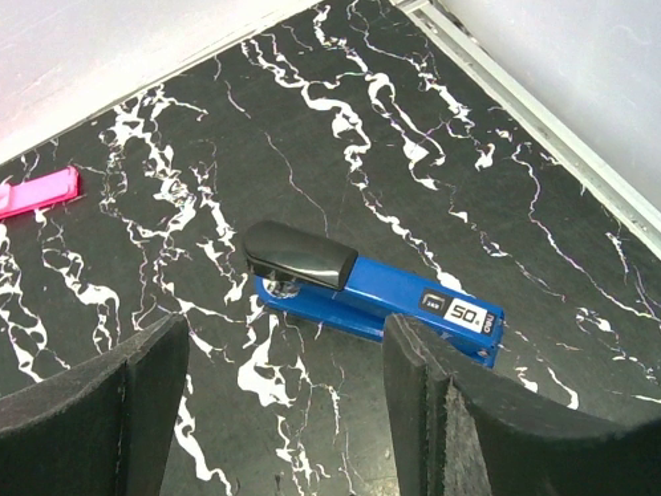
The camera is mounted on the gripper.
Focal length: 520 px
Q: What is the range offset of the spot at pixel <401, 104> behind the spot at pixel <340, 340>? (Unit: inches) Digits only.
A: 3.3
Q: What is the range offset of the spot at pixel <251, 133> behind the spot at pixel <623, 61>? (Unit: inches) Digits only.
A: 2.9
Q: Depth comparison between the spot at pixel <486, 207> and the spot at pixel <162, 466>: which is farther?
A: spot at pixel <486, 207>
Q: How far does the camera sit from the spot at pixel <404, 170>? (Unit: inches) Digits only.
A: 14.4
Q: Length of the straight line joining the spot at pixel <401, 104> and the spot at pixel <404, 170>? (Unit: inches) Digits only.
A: 2.5
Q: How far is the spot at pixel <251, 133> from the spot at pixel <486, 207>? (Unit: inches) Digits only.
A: 7.3
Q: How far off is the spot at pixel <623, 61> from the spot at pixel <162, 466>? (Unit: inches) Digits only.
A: 13.8
